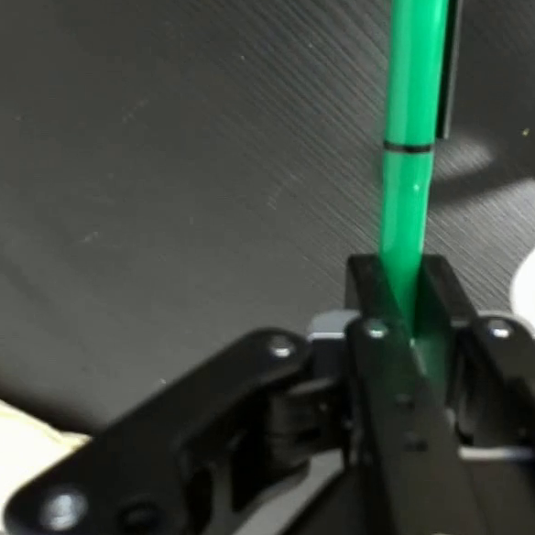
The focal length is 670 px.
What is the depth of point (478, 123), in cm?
28.4
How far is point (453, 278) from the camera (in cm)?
15.3
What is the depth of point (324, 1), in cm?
25.4
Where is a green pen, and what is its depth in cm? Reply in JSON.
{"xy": [420, 7], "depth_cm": 13.5}
